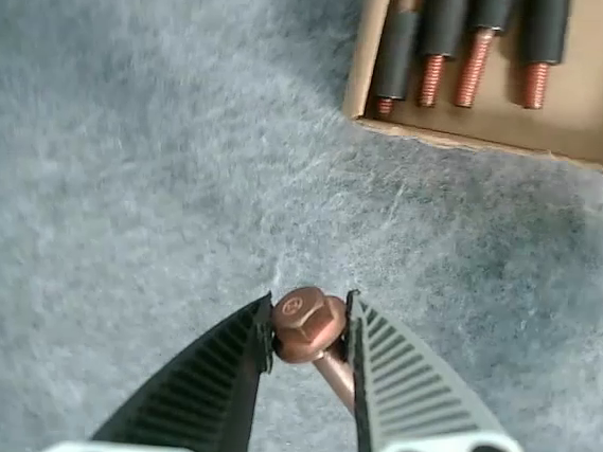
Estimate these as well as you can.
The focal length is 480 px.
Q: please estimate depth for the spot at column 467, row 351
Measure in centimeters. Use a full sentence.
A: The depth of the spot at column 467, row 351 is 25.0 centimeters.
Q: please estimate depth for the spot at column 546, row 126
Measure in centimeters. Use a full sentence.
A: The depth of the spot at column 546, row 126 is 22.1 centimeters.
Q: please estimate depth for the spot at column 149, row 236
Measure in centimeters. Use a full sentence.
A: The depth of the spot at column 149, row 236 is 23.9 centimeters.
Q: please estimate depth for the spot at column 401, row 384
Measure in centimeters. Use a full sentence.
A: The depth of the spot at column 401, row 384 is 9.3 centimeters.
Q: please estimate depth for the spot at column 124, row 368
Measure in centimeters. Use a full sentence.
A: The depth of the spot at column 124, row 368 is 25.6 centimeters.
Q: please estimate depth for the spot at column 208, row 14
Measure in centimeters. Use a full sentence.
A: The depth of the spot at column 208, row 14 is 21.5 centimeters.
